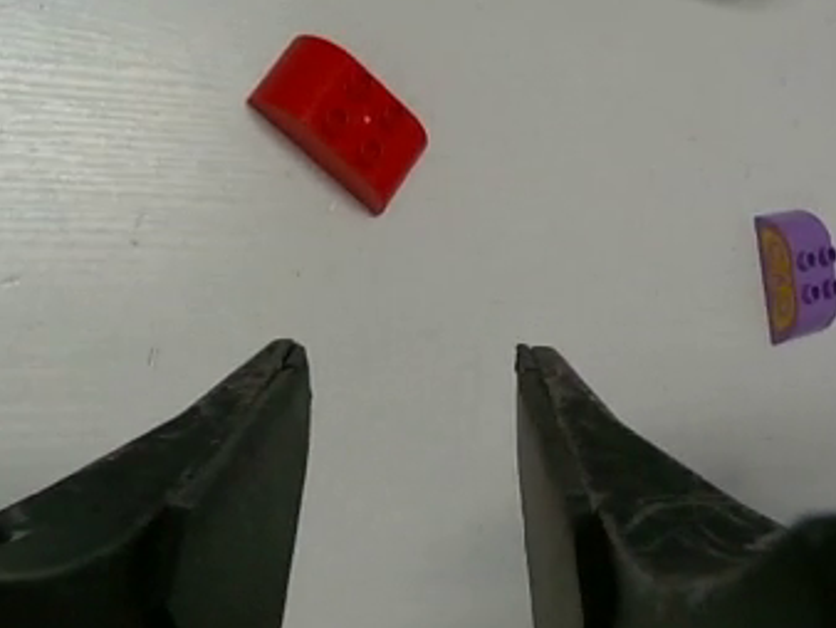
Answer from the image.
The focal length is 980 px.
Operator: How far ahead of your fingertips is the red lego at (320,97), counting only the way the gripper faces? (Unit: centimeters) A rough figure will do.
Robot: About 17 cm.
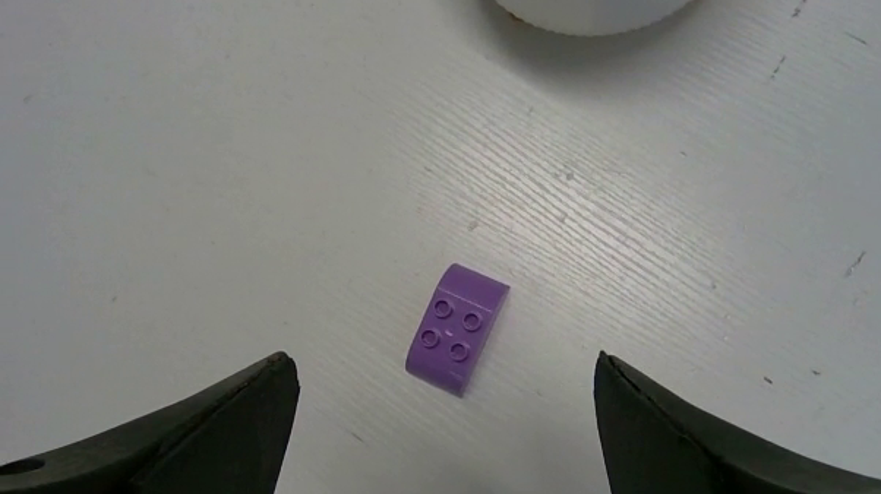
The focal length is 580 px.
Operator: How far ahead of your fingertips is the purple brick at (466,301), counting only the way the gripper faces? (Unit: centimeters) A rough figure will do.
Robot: About 10 cm.
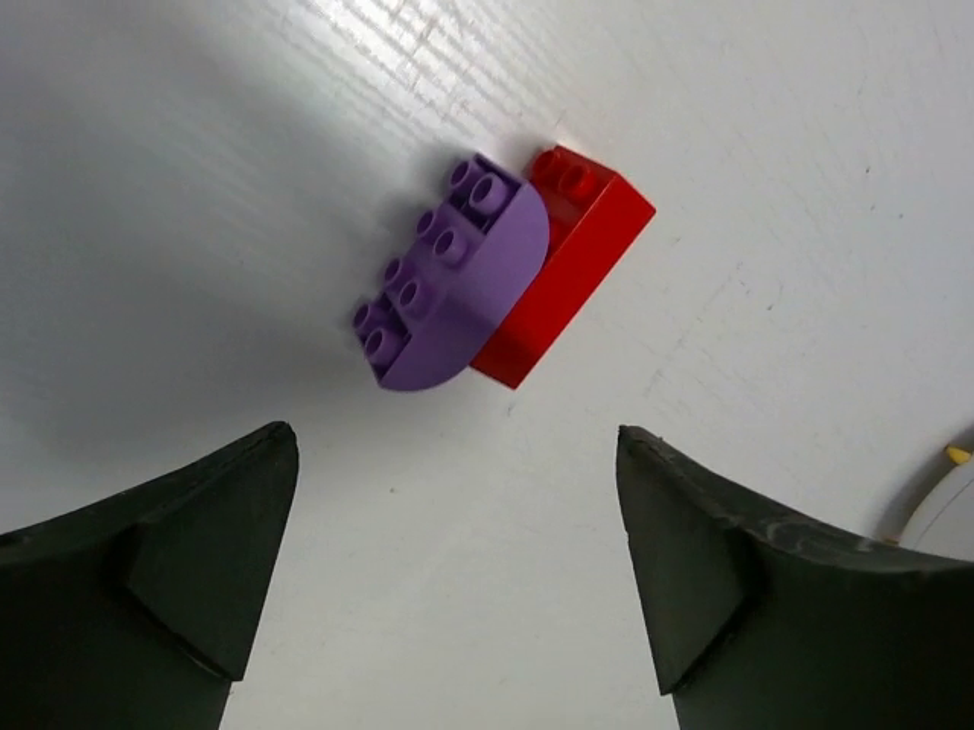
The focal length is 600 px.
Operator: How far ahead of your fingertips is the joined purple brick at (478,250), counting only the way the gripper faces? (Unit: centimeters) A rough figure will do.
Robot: About 3 cm.
